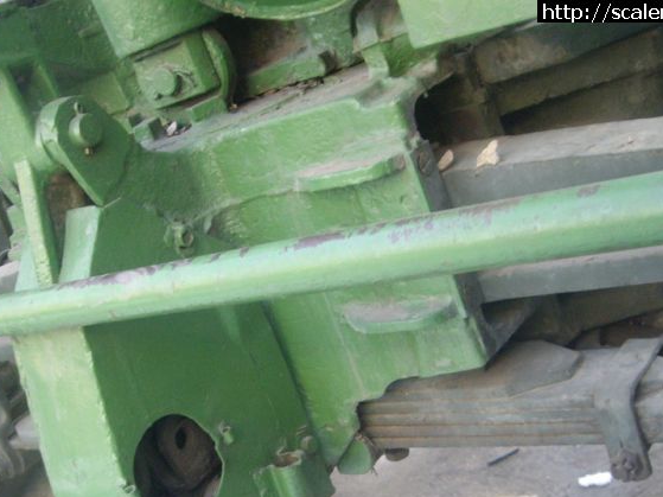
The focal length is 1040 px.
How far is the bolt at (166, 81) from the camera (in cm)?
103.0
